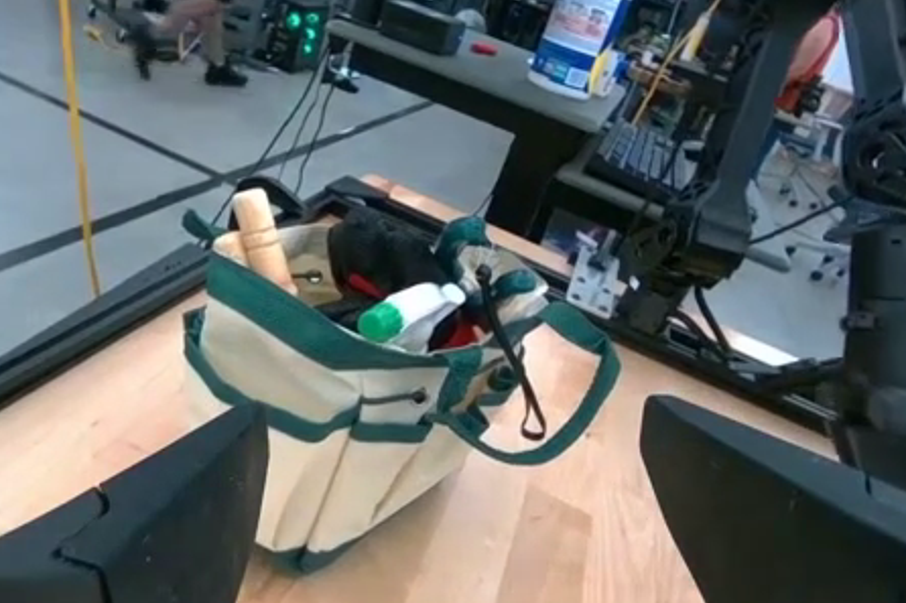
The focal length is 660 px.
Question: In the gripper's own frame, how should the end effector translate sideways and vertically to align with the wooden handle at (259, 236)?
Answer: 2.9 inches left; 0.8 inches down

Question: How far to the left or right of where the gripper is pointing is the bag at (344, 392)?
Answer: 1.2 inches left

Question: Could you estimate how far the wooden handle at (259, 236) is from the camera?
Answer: 12.5 inches

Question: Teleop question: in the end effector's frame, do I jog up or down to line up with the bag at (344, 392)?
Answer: down

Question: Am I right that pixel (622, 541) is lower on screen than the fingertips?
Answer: yes

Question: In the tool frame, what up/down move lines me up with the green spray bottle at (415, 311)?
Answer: 1.8 inches down

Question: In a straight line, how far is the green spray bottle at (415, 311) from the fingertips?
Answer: 7.2 inches

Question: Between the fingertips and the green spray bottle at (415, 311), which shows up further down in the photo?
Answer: the fingertips

